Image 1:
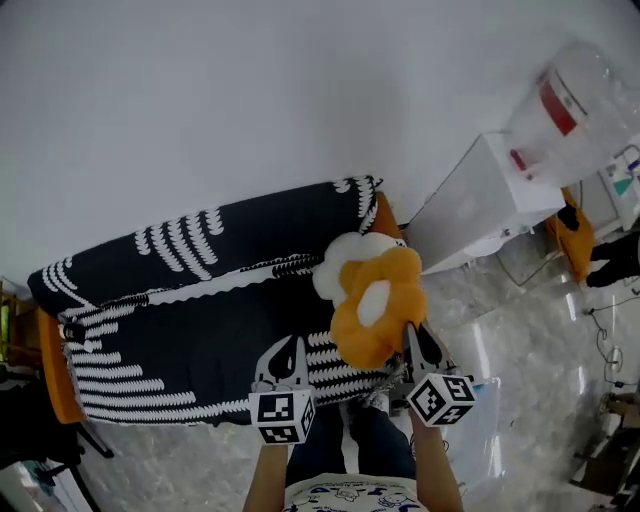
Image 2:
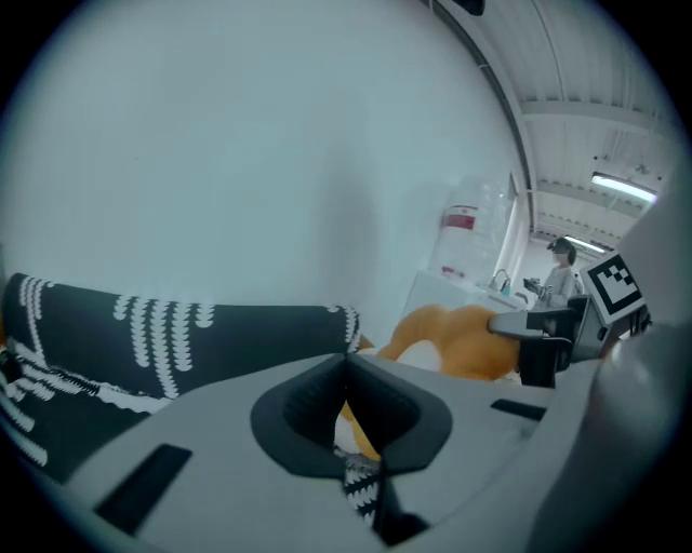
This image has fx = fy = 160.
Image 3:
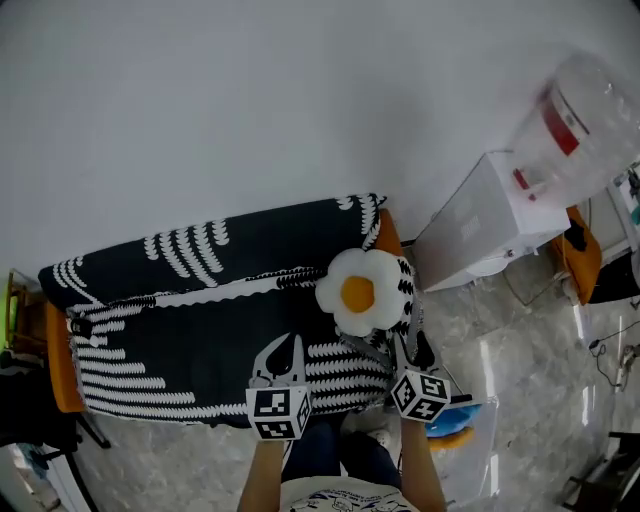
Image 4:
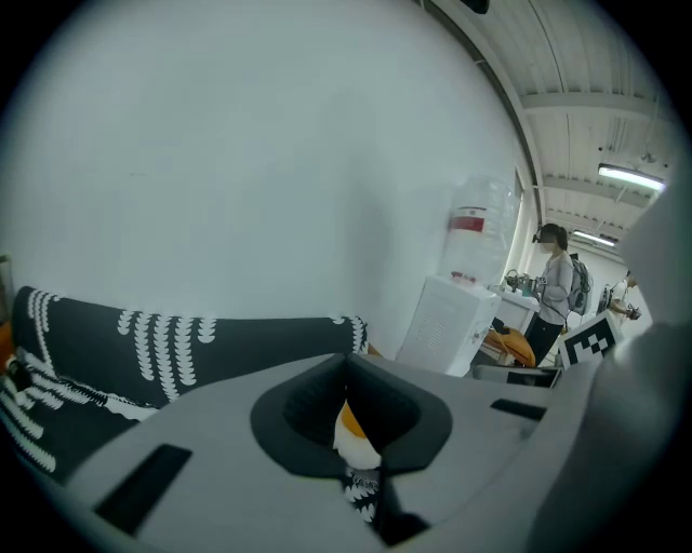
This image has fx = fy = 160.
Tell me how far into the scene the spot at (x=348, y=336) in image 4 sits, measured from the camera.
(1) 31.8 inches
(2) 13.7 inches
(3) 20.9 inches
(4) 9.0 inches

3

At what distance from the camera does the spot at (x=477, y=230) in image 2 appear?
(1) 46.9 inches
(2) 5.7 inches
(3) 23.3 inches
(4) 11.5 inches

3

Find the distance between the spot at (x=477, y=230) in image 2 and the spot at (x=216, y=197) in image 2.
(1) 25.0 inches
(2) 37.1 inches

2

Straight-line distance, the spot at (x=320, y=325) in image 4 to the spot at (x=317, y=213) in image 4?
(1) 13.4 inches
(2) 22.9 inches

1

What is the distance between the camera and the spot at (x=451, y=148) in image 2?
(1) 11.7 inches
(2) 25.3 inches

2

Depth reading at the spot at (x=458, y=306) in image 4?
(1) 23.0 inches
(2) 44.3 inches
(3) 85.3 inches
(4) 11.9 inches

1

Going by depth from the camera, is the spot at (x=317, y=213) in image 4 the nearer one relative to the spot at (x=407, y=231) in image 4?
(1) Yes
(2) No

1

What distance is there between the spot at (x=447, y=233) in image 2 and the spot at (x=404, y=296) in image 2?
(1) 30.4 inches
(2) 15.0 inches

2

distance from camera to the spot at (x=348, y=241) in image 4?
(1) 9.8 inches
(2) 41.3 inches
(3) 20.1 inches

3

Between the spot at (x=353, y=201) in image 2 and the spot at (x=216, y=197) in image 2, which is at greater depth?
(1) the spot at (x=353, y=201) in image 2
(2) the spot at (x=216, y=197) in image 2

1

